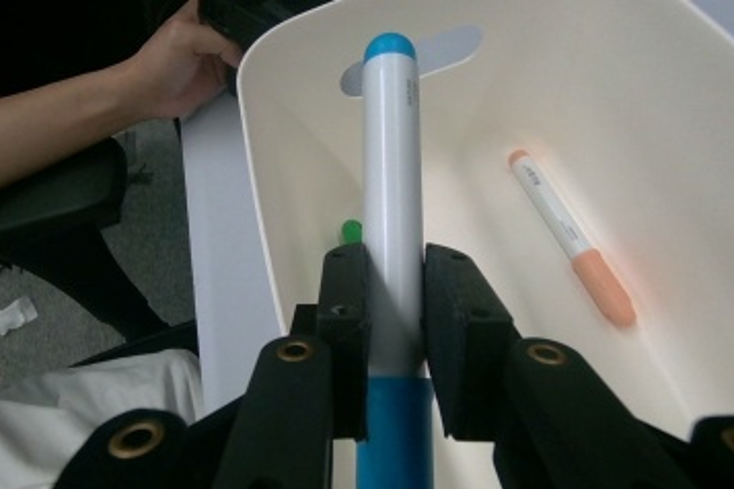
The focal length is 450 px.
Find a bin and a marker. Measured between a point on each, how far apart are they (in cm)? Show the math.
Bin: at (607, 85), depth ≈ 23.7 cm
Marker: at (593, 272), depth ≈ 25.9 cm
Difference across the image ≈ 10.1 cm
Depth difference = 25.9 - 23.7 = 2.2 cm
Straight-line distance = √(difference across the image² + depth difference²) = √(10.1² + 2.2²) = 10.3 cm
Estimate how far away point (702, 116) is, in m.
0.189
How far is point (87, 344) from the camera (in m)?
1.106
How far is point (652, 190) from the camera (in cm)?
23.2
